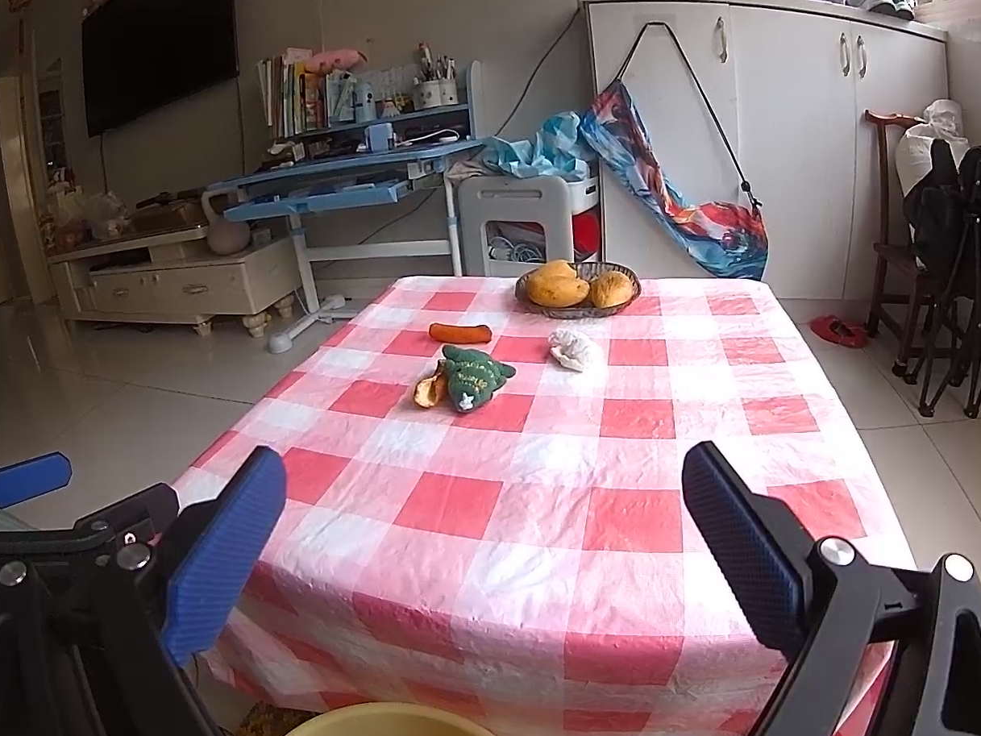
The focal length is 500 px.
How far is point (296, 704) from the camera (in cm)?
34.5
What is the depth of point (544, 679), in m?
0.214
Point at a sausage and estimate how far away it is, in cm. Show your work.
Location: (442, 331)
Edges: (428, 332), (491, 335)
Size in pixels = sqrt((491 - 428)**2 + (335 - 332)**2) = 63 px
Actual size ~ 6.8 cm
Distance from the camera = focal length * actual size / size in pixels = 500 * 6.8 / 63 = 54.0 cm
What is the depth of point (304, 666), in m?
0.329
